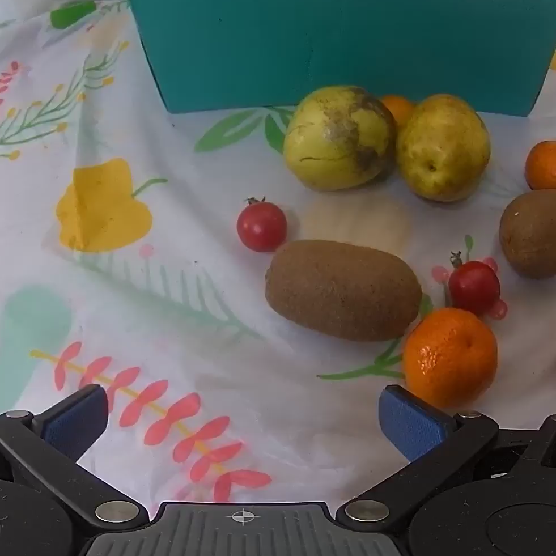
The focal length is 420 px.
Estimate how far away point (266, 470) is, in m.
0.187
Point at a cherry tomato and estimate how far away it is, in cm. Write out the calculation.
Location: (260, 222)
Edges: (250, 248), (274, 204)
Size in pixels = √((274 - 250)² + (248 - 204)²) = 50 px
Real size ≈ 2.7 cm
Distance = focal length · real size / size in pixels = 420 · 2.7 / 50 = 22.7 cm
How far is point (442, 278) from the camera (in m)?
0.216
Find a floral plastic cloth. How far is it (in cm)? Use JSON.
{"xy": [5, 227], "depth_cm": 26.9}
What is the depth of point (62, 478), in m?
0.068
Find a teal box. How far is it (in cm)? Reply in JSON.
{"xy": [251, 7], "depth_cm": 20.6}
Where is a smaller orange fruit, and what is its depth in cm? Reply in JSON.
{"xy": [553, 163], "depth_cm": 20.3}
